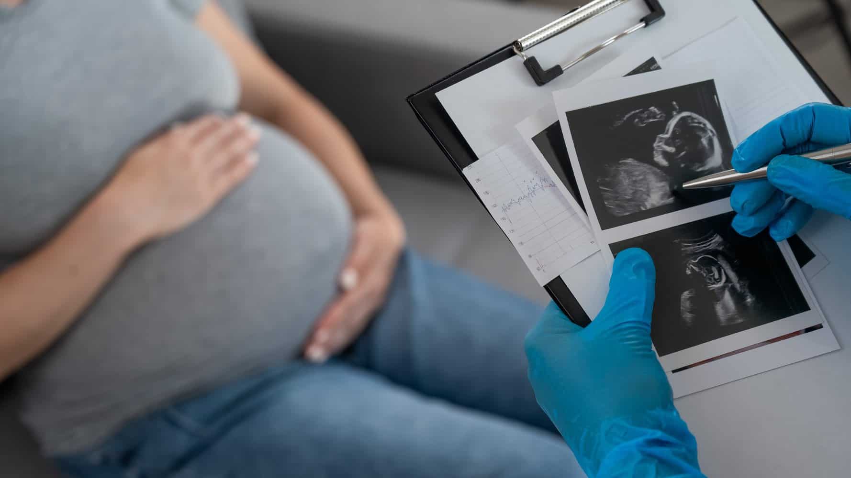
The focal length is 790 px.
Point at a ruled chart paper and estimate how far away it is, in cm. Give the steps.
Location: (531, 210)
Endpoints: (488, 154), (572, 266)
Apparent size = √((572 − 488)² + (266 − 154)²) = 140 px
Real size ≈ 8.4 cm
Depth = focal length × real size / apparent size = 790 × 8.4 / 140 = 47.4 cm
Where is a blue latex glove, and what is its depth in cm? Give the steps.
Location: (611, 383)
Endpoints: (618, 255), (635, 474)
Apparent size = √((635 − 618)² + (474 − 255)²) = 220 px
Real size ≈ 13.8 cm
Depth = focal length × real size / apparent size = 790 × 13.8 / 220 = 49.6 cm
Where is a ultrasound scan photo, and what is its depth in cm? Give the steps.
Location: (715, 282)
Endpoints: (613, 254), (800, 289)
Apparent size = √((800 − 613)² + (289 − 254)²) = 190 px
Real size ≈ 12.0 cm
Depth = focal length × real size / apparent size = 790 × 12.0 / 190 = 49.9 cm
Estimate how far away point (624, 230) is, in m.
0.487
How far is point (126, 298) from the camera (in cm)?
64.3
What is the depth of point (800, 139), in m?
0.500
